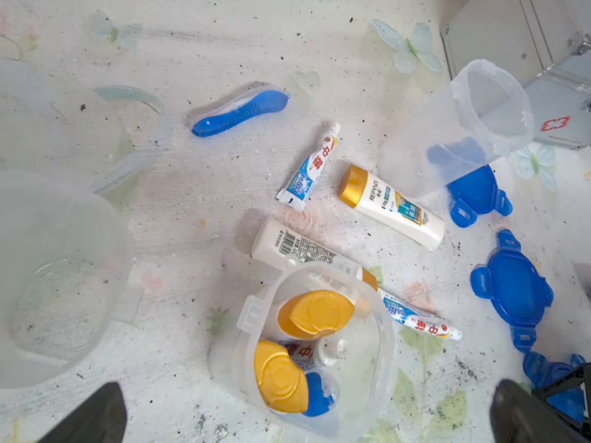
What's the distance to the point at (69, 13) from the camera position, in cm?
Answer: 32.9
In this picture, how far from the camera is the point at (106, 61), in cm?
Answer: 32.8
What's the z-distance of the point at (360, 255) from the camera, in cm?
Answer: 36.6
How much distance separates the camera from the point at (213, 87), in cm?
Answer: 36.0
